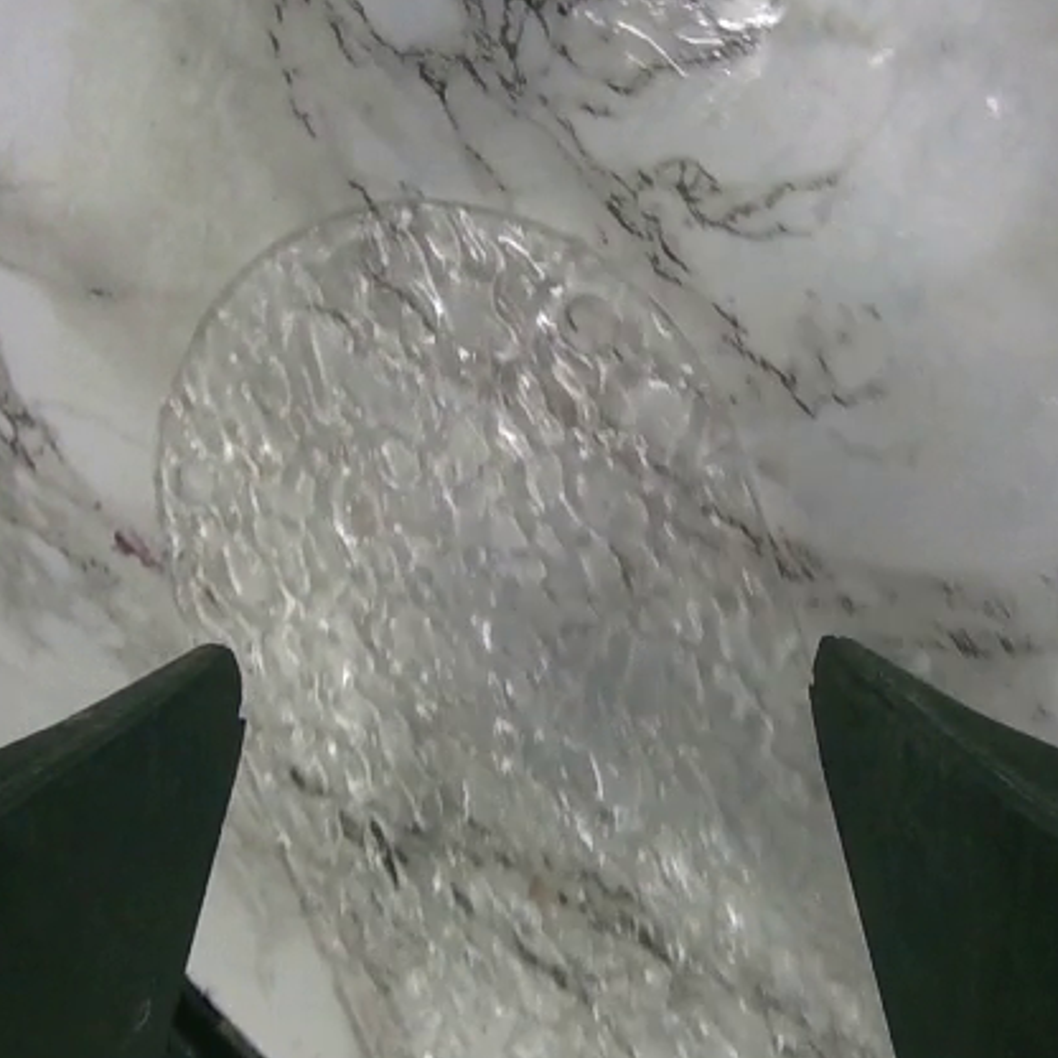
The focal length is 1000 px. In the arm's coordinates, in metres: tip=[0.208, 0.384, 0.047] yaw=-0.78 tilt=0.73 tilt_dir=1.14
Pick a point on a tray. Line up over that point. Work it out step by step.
Tray: pixel (459, 527)
Where the gripper would land: (582, 612)
Gap right in the picture ≈ -0.023 m
Gap up in the picture ≈ 0.014 m
Picture right, in the arm's axes = (cos(yaw), sin(yaw)) = (cos(-0.78), sin(-0.78)) = (0.711, -0.703)
Picture up, in the arm's axes = (-sin(yaw), cos(yaw)) = (0.703, 0.711)
Move = gap right · picture right + gap up · picture up = -0.023 · (0.711, -0.703) + 0.014 · (0.703, 0.711) = (-0.007, 0.026) m
Target = tip + move = (0.208, 0.384) + (-0.007, 0.026) = (0.201, 0.410) m
Length of the move = √((-0.007)² + 0.026²) = 0.027 m
Lined up before the move (within 0.02 m)? 0.027 ≥ 0.02, so no
